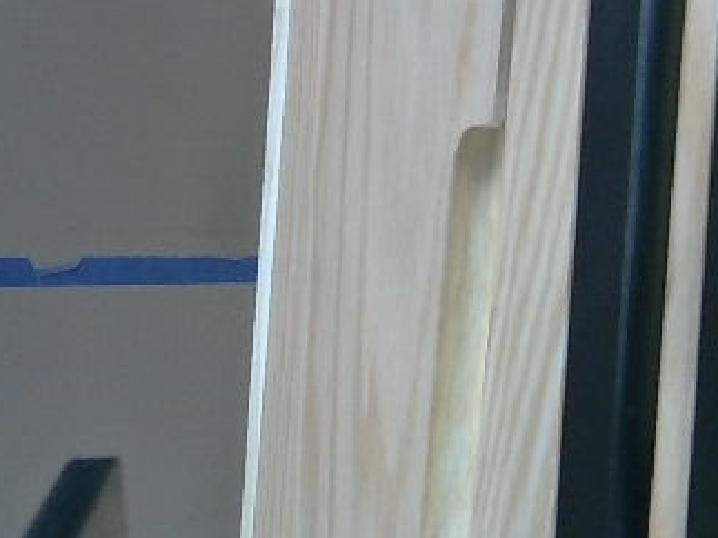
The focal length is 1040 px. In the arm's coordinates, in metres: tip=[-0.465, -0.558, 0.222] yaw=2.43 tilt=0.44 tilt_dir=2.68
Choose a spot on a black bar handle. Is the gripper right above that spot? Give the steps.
Black bar handle: pixel (621, 376)
Where the gripper would land: (142, 292)
Offset right in the image ~ 0.010 m
Offset up in the image ~ 0.023 m (measured in the arm's xy plane; from this camera angle, the point appears below the landing spot)
Image right, in the arm's axes = (cos(yaw), sin(yaw)) = (cos(2.43), sin(2.43)) = (-0.757, 0.653)
Image up, in the arm's axes = (-sin(yaw), cos(yaw)) = (-0.653, -0.757)
Move = offset right * image right + offset up * image up = 0.010 * (-0.757, 0.653) + 0.023 * (-0.653, -0.757) = (-0.023, -0.011) m
Target = tip + move = (-0.465, -0.558) + (-0.023, -0.011) = (-0.488, -0.569) m
Length of the move = sqrt((-0.023)**2 + (-0.011)**2) = 0.025 m
Lined up (within 0.02 m)? 0.025 >= 0.02, so no
